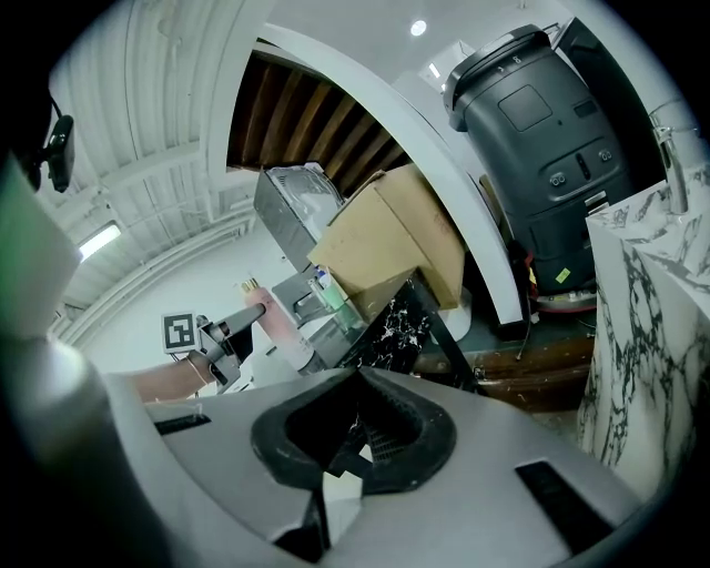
<question>How far is pixel [220, 311] away from pixel [501, 282] in cm? Number only.</question>
<answer>308.0</answer>
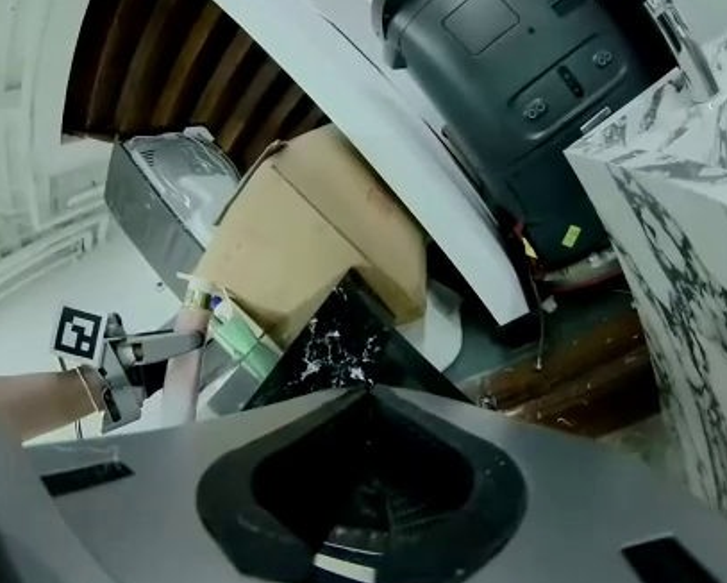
<question>How far is pixel [150, 113] away from pixel [165, 287] in cm? Number only.</question>
<answer>177.7</answer>
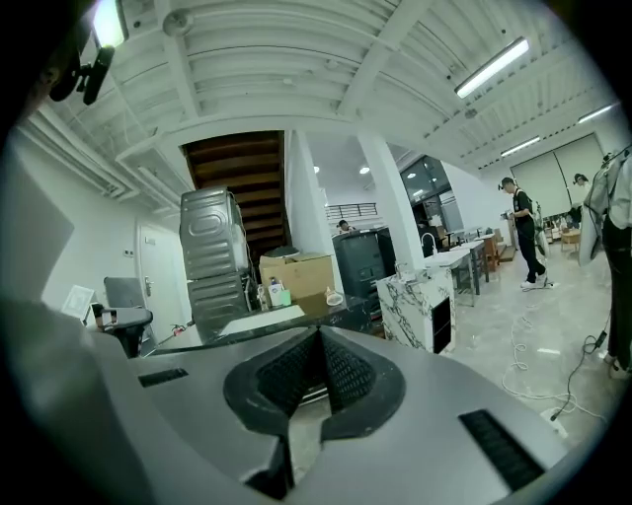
<question>How far is pixel [238, 177] away from pixel [280, 308] in cm? Number only.</question>
<answer>197.7</answer>
